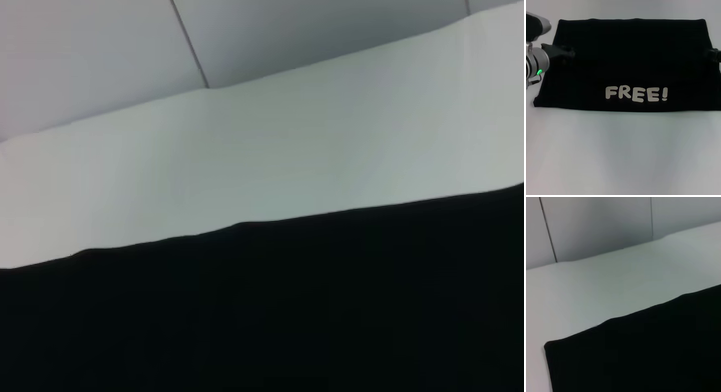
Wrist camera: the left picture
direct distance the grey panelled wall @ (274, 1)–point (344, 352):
59.9 centimeters.
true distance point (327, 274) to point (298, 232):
6.8 centimeters.
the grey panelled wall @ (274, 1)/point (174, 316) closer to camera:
Point (174, 316).
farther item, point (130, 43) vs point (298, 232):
Point (130, 43).
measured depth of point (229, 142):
72.1 centimeters.
